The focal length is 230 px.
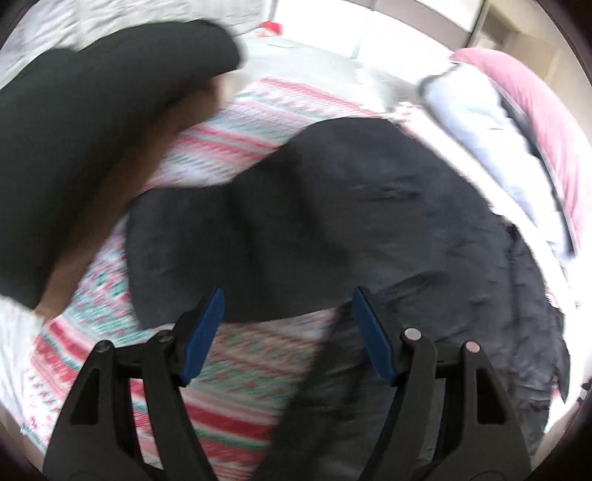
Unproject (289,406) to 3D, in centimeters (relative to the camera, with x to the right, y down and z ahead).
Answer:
(0.1, 13.3, 14.2)

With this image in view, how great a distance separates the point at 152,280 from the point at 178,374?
13.9 cm

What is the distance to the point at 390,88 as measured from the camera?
72.7 centimetres

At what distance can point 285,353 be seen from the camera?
168mm

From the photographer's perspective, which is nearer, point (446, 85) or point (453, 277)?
point (453, 277)

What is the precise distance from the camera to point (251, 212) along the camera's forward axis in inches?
8.60

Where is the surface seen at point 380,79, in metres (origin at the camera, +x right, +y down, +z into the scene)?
(0.413, -0.697, 0.795)

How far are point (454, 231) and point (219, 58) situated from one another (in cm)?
38.0

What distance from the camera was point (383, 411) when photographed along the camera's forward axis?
0.128 metres

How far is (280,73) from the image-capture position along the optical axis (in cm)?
52.3

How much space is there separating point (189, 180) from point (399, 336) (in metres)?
0.254

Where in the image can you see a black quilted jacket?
[370,221]

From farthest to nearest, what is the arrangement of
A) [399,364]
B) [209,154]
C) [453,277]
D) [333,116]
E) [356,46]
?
[356,46] → [333,116] → [209,154] → [453,277] → [399,364]

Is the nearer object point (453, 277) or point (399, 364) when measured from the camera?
point (399, 364)

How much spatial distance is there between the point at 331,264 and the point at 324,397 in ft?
0.369

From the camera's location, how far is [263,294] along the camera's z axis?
18.3 cm

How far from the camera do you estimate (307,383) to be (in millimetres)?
154

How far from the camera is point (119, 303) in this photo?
153 mm
